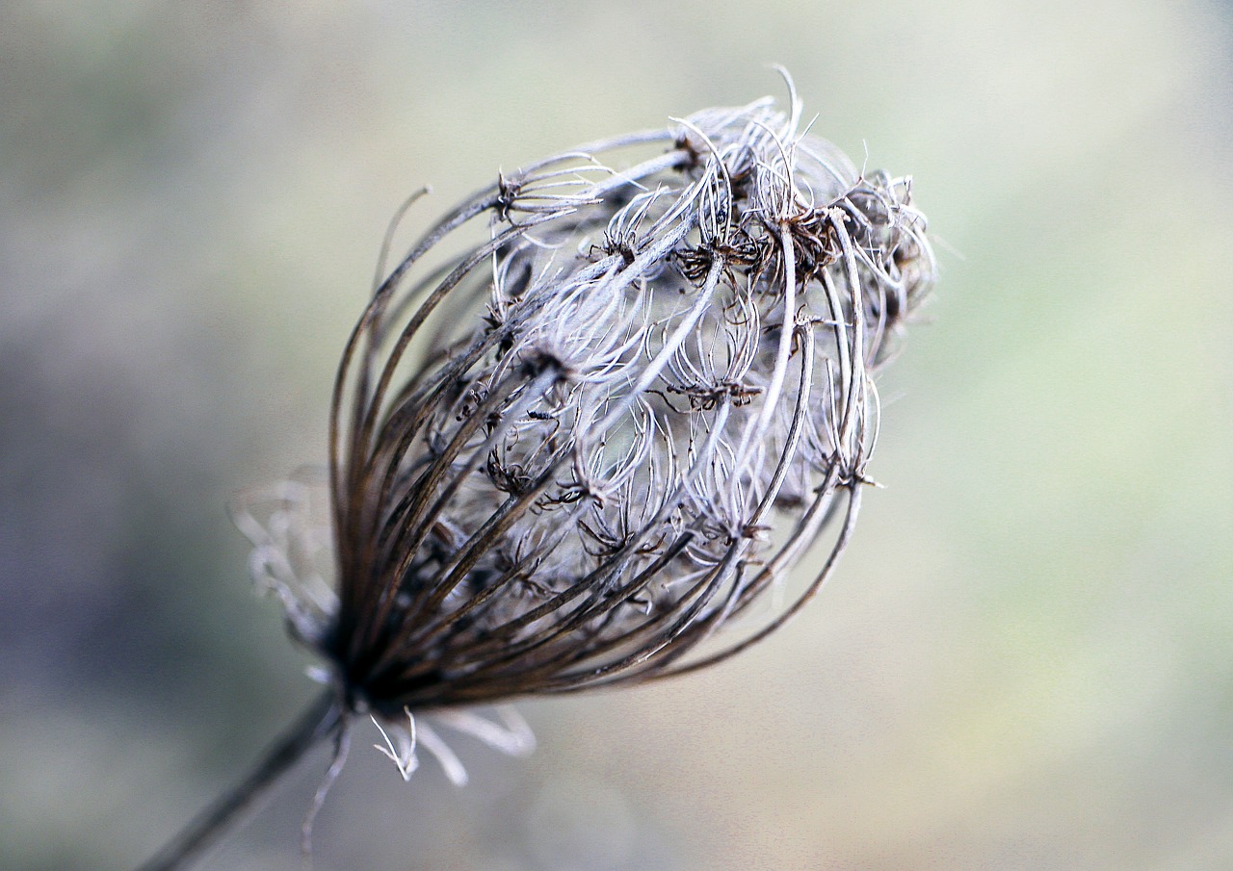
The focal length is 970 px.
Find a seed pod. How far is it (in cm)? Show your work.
Location: (608, 414)
Edges: (342, 680), (854, 167)
Apparent size = √((854 − 342)² + (680 − 167)²) = 725 px
Actual size ≈ 4.6 cm
Depth = focal length × actual size / apparent size = 970 × 4.6 / 725 = 6.2 cm
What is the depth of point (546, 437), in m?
0.060
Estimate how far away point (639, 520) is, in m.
0.061
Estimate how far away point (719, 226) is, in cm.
5.8
